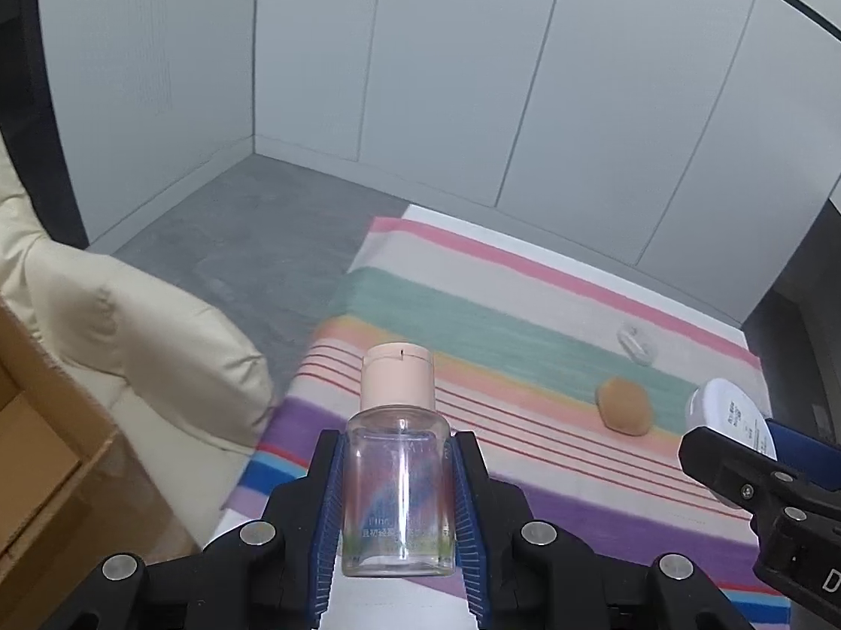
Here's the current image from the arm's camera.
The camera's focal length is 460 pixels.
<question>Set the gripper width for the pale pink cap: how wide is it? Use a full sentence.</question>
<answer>The pale pink cap measures 1.9 cm across.</answer>
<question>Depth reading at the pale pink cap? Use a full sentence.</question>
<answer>Looking through the camera, the pale pink cap is about 12.0 cm away.</answer>
